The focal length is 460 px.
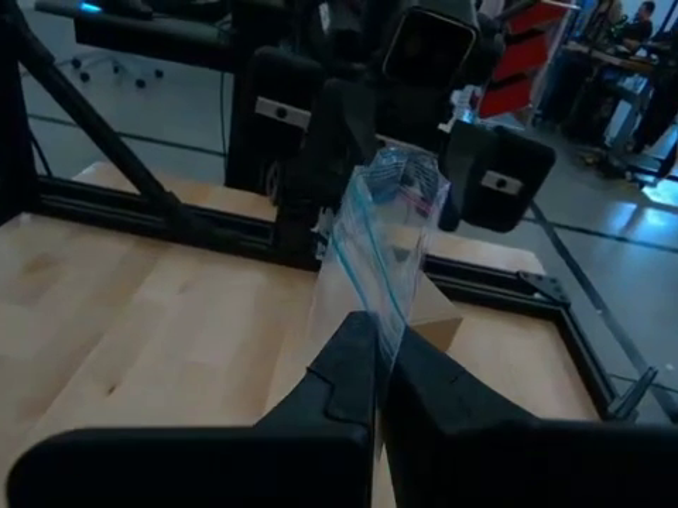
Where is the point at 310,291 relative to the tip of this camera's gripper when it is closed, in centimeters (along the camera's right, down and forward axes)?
(-4.4, 2.7, 45.5)

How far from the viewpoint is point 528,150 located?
0.921 feet

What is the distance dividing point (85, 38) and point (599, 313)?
2175 mm

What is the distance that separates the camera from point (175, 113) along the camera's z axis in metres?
3.078

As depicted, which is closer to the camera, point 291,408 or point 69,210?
point 291,408

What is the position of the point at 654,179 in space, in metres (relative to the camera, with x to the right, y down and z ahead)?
(2.575, -0.605, 3.774)

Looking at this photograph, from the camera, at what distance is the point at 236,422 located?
1.287 ft

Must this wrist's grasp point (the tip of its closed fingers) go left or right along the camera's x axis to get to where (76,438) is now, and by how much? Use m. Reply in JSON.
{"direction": "left", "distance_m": 0.029}

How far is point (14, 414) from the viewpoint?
14.02 inches

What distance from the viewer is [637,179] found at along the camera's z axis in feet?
12.380

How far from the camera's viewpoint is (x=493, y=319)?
1.929 ft

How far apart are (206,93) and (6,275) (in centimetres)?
336.8

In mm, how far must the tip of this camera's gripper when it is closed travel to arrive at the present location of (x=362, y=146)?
142

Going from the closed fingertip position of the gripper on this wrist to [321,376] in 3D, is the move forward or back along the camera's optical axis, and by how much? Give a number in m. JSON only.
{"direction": "back", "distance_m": 0.037}

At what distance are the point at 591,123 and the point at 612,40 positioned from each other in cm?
72.9

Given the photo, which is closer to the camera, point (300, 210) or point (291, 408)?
point (291, 408)

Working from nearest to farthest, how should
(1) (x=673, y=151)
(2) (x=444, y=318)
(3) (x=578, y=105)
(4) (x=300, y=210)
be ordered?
(2) (x=444, y=318) < (4) (x=300, y=210) < (1) (x=673, y=151) < (3) (x=578, y=105)

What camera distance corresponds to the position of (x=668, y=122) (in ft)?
12.025

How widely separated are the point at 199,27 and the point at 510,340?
77.4 centimetres

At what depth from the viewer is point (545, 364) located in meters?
0.535

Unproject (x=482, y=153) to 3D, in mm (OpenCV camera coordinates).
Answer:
(82, -58, 263)

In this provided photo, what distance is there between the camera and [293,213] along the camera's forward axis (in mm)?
576

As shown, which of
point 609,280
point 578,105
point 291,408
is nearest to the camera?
point 291,408

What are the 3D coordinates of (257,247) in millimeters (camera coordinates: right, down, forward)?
(-106, -8, 592)

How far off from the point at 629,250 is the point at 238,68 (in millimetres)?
2649

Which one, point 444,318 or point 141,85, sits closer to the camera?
point 444,318

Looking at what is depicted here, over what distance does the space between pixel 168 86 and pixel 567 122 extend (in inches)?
140.79
